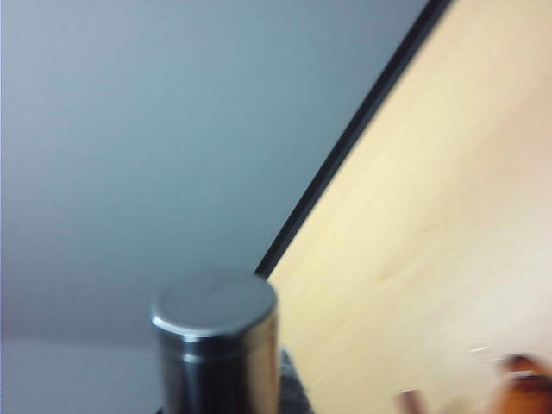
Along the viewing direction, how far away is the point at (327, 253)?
Around 574 mm.

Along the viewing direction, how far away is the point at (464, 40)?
Around 438 mm.

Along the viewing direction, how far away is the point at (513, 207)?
Around 344 mm.

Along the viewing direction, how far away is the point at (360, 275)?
Around 497 mm.

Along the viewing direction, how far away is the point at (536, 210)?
Around 326 mm.

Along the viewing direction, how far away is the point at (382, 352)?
Around 437 mm.

